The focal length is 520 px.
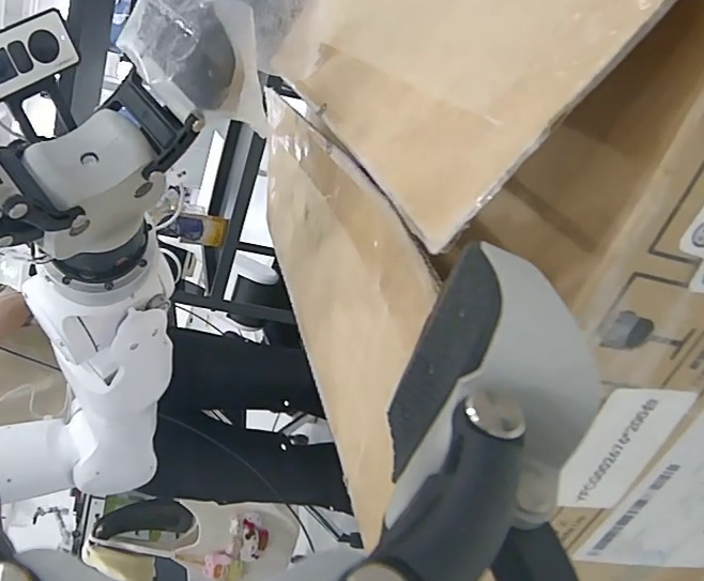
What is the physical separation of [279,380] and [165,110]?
892 millimetres

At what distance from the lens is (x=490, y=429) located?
0.250 feet

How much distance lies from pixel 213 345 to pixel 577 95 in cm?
99.4

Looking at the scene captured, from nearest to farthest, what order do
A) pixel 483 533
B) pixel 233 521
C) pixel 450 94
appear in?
pixel 483 533
pixel 450 94
pixel 233 521

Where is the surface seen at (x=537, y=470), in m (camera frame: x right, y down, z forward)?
(0.026, 0.026, 0.085)

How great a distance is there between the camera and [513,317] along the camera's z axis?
0.088 m

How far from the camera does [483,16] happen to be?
15.5cm

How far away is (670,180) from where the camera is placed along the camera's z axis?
126 millimetres

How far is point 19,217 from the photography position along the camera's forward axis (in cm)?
18.5

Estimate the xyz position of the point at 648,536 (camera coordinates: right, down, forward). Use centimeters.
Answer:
(10.1, 8.6, 21.3)

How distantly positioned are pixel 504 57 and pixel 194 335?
98.3cm

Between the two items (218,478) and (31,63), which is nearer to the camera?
(31,63)

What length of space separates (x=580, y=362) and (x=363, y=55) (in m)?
0.174

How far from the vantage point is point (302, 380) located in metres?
1.093

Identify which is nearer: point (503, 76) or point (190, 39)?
point (503, 76)

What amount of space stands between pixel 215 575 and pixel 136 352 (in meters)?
0.993

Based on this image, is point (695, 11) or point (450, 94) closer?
point (695, 11)

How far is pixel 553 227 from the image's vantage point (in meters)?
0.152

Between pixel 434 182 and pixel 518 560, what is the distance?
0.088 m

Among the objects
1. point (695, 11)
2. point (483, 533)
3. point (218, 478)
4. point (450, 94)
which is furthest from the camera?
point (218, 478)

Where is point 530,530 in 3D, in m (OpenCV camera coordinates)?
(0.025, 0.034, 0.085)

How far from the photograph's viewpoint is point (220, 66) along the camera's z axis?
7.99 inches

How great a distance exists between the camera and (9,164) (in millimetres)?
189
